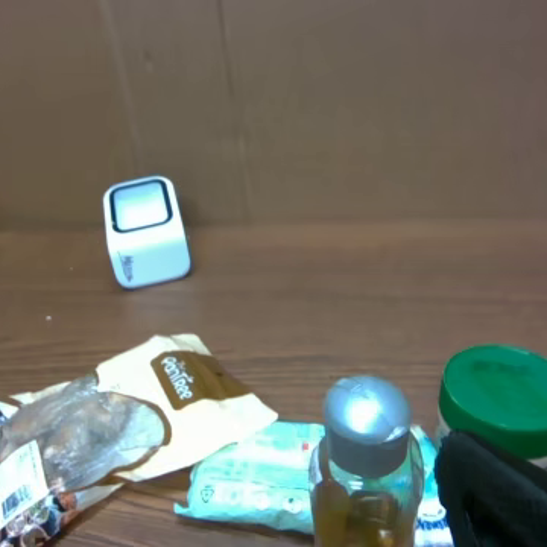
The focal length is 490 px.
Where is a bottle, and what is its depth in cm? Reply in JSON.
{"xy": [366, 458], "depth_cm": 17.3}
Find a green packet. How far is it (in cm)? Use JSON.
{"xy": [248, 480], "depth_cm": 31.7}
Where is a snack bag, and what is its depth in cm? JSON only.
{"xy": [131, 423], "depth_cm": 37.5}
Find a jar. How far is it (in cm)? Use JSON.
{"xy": [508, 395], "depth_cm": 26.9}
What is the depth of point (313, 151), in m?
0.595
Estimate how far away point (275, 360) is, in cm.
44.3
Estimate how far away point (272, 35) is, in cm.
54.0
